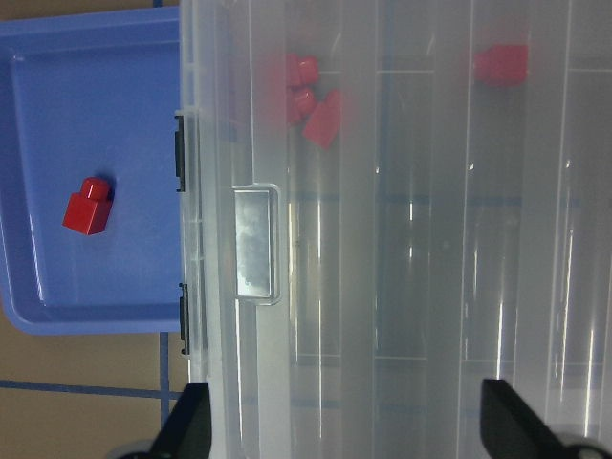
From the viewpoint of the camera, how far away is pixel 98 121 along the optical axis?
49.0cm

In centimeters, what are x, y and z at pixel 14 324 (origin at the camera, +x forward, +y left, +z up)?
(49.9, 33.5, -10.8)

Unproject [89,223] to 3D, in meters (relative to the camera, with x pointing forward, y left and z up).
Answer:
(0.483, 0.242, 0.006)

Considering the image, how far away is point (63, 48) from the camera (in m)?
0.479

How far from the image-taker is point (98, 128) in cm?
49.1

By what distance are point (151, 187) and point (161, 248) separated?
0.223ft

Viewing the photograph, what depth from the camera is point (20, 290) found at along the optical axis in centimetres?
50.5

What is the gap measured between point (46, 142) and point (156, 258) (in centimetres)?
17.7

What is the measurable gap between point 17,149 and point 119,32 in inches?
6.95

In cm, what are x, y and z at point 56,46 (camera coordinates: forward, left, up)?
(47.7, 27.5, 19.5)

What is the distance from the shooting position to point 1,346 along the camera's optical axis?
54.1 cm

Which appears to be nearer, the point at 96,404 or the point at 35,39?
the point at 35,39

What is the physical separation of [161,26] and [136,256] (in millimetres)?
249

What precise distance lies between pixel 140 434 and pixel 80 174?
0.322 meters

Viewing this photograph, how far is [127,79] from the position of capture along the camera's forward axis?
48.1 cm

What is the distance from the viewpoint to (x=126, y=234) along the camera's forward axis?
1.655 ft

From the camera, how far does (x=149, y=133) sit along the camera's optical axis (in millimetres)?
487

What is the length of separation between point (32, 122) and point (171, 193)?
0.176 m

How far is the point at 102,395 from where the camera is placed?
1.781 feet
